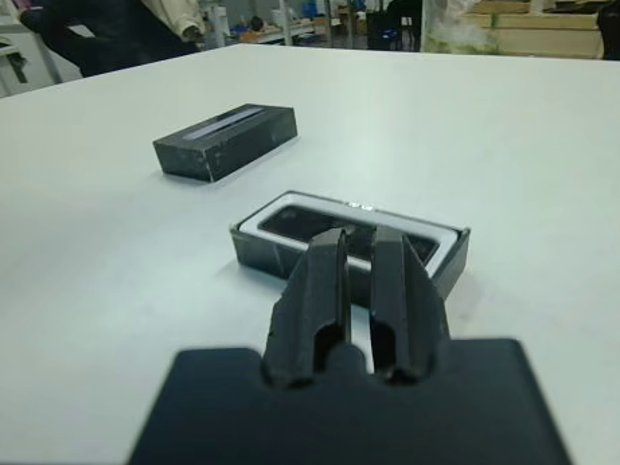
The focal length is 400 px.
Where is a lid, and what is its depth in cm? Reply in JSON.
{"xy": [226, 139], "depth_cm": 29.9}
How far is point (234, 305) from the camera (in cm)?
17.9
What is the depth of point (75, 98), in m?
0.547
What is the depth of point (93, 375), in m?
0.152
